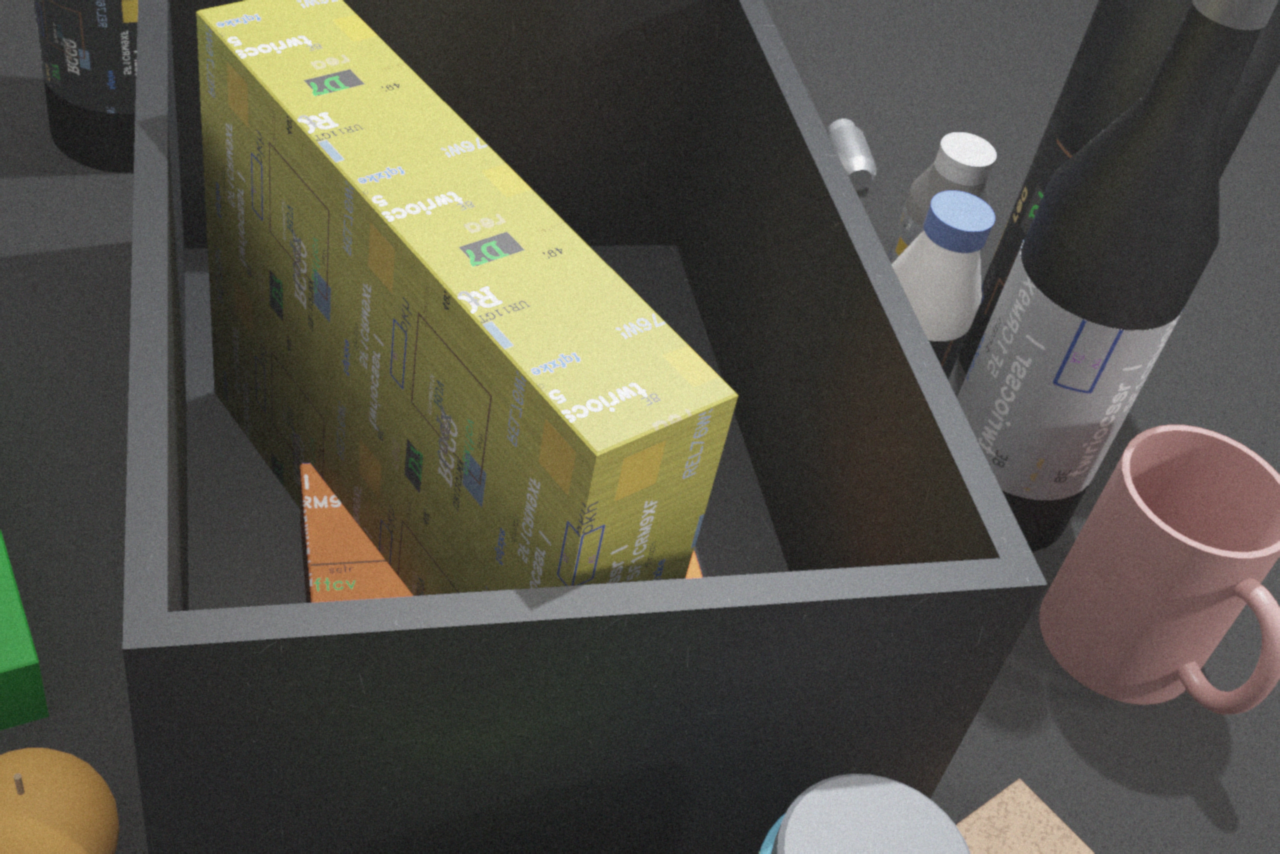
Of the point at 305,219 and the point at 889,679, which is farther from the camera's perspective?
the point at 305,219

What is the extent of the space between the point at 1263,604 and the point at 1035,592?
173mm

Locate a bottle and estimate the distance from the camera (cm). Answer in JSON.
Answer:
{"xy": [1106, 275], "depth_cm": 65.0}

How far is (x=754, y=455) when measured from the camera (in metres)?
0.78

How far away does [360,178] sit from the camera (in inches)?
21.68

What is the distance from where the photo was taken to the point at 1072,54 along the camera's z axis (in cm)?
114.2

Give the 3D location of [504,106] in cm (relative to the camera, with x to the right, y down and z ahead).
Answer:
(-7.1, -16.7, 80.6)

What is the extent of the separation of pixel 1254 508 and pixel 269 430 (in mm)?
449

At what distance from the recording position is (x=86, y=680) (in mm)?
636

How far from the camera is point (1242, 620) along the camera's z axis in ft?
2.51

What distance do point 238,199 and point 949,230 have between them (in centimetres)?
31.5

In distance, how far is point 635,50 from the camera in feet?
2.62

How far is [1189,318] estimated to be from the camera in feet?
3.06

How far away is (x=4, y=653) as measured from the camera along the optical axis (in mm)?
595

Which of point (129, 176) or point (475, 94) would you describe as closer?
point (475, 94)

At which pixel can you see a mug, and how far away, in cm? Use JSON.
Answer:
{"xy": [1164, 583], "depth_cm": 66.2}

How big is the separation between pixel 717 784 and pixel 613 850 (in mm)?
54

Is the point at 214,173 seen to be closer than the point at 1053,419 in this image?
Yes

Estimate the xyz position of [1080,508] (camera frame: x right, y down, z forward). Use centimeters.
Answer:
(22.9, 4.2, 80.3)
